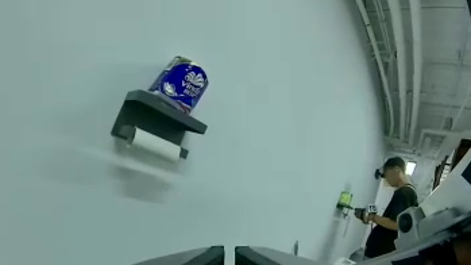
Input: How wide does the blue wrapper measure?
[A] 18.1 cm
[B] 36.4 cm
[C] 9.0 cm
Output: [C] 9.0 cm
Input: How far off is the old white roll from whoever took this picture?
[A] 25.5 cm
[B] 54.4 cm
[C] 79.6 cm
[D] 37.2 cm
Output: [D] 37.2 cm
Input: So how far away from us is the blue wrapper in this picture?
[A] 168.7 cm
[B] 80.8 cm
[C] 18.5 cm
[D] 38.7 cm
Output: [D] 38.7 cm
